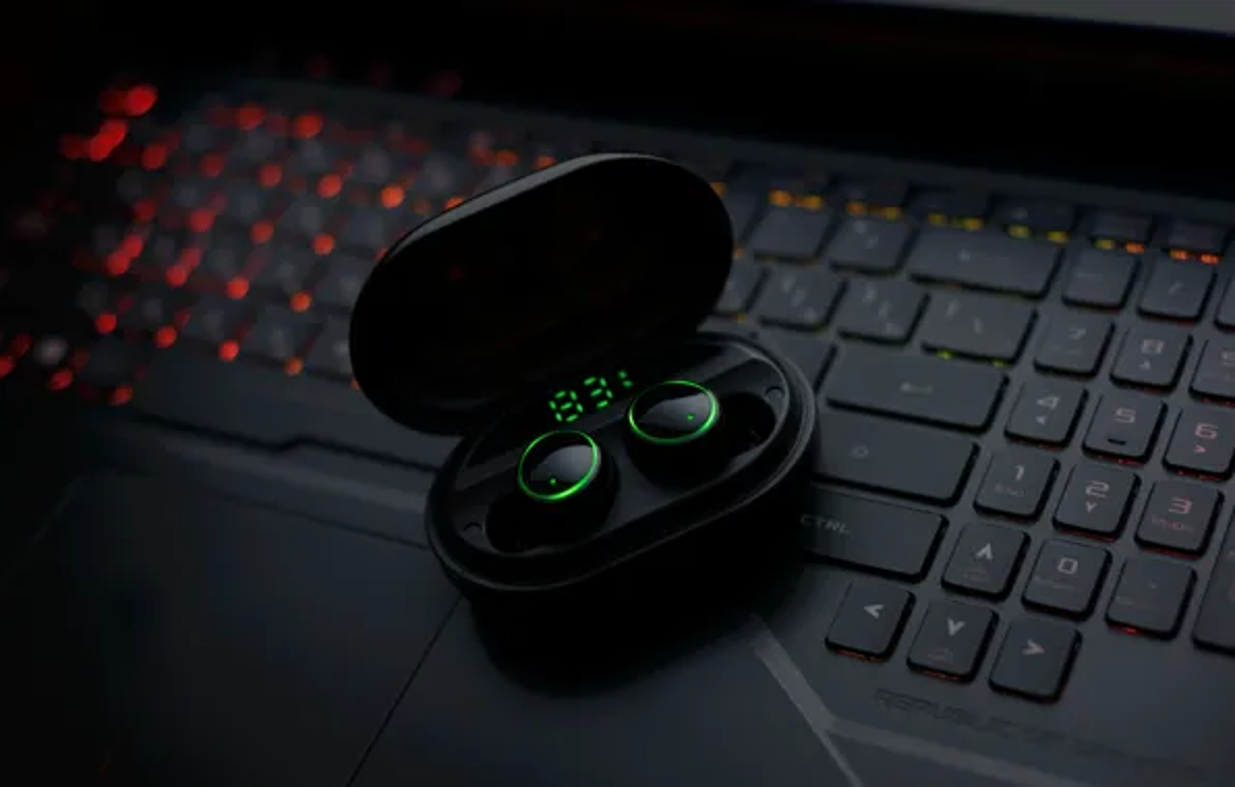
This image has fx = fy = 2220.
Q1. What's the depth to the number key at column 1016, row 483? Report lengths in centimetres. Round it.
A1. about 41cm

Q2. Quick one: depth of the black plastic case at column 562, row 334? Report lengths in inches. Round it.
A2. about 17in

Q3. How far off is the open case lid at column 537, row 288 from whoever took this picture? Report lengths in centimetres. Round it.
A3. about 44cm

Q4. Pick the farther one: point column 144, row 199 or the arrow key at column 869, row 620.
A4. point column 144, row 199

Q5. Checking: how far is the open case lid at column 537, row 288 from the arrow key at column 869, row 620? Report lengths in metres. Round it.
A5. about 0.10m

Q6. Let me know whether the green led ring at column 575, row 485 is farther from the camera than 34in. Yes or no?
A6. no

